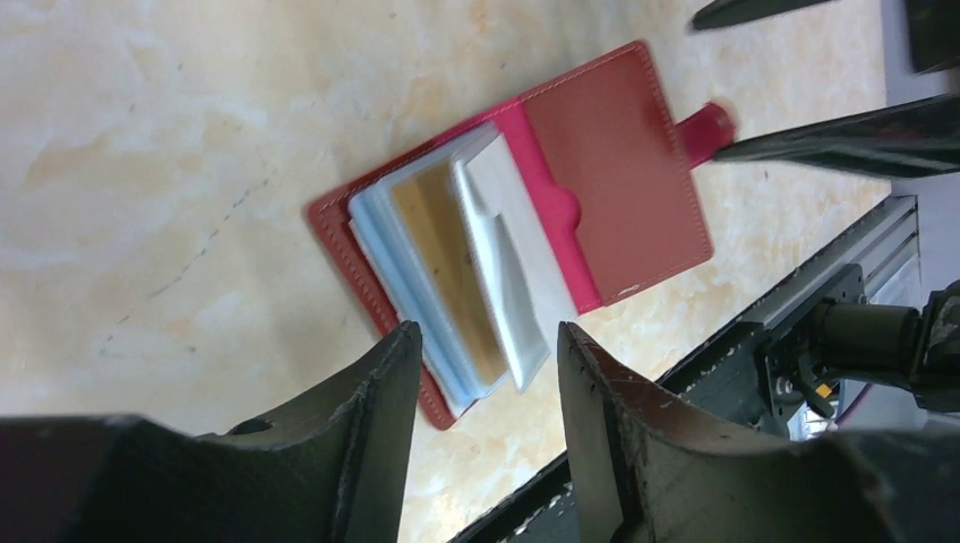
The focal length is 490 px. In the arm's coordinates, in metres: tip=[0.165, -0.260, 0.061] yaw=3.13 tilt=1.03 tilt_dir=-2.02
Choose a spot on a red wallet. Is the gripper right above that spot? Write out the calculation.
Red wallet: pixel (605, 155)
Going straight down, the gripper lands at: (429, 325)
Gap right in the image ≈ 0.074 m
Gap up in the image ≈ 0.071 m
Image right, in the arm's axes = (cos(yaw), sin(yaw)) = (cos(3.13), sin(3.13)) = (-1.000, 0.012)
Image up, in the arm's axes = (-sin(yaw), cos(yaw)) = (-0.012, -1.000)
Move = gap right * image right + gap up * image up = 0.074 * (-1.000, 0.012) + 0.071 * (-0.012, -1.000) = (-0.075, -0.070) m
New position = tip + move = (0.165, -0.260) + (-0.075, -0.070) = (0.090, -0.330) m
Length of the move = sqrt((-0.075)^2 + (-0.070)^2) = 0.103 m
Lined up (within 0.02 m)? 0.103 >= 0.02, so no
